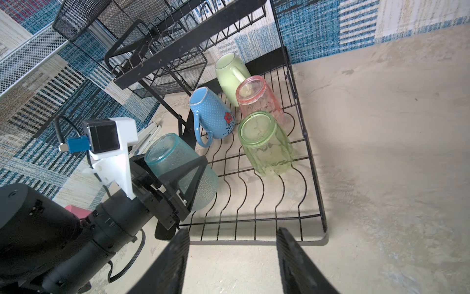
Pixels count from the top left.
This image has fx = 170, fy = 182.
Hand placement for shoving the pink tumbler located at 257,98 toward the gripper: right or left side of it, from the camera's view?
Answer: Right
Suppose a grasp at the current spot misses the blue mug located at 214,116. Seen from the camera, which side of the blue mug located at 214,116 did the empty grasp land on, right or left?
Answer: Right
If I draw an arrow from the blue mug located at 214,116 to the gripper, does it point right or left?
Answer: Right
